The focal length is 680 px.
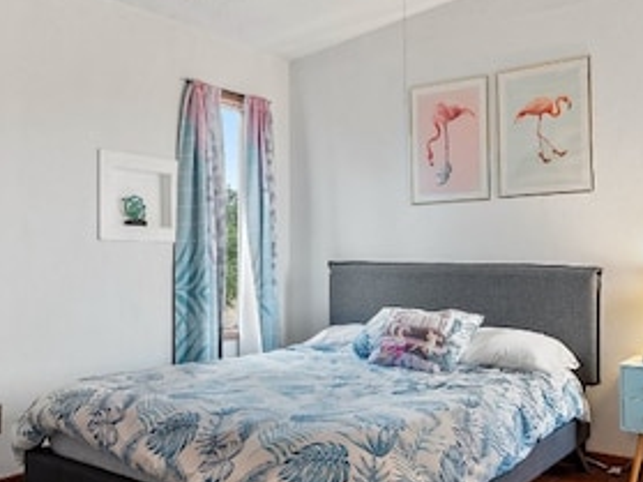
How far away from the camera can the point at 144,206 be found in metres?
4.12

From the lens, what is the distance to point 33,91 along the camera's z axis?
11.7 feet

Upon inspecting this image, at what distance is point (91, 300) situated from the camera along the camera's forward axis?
3.81m

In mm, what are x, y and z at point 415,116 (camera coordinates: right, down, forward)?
(622, -820, 4493)

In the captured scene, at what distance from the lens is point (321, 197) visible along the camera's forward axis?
4.96 metres

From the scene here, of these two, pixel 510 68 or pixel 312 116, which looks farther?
pixel 312 116

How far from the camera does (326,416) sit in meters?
2.42

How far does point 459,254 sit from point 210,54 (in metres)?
2.09

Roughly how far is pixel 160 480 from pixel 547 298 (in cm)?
239

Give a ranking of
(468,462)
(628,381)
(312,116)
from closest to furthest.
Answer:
(468,462)
(628,381)
(312,116)

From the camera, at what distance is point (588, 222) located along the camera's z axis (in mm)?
3860

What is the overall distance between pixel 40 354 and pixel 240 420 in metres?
1.71

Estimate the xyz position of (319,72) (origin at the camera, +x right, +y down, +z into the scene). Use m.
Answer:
(-0.02, -1.23, 4.99)

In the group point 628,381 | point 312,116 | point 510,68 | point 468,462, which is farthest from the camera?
point 312,116

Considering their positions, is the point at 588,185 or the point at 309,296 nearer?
the point at 588,185

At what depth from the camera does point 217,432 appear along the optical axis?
2.31 m

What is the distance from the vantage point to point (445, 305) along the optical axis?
419cm

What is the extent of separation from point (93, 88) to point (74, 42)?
10.2 inches

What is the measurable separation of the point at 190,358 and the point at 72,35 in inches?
78.3

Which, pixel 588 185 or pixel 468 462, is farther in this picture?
pixel 588 185

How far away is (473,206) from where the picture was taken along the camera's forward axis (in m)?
4.25

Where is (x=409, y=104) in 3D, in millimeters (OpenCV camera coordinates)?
(582, -904, 4532)

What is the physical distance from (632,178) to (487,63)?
1.12 meters
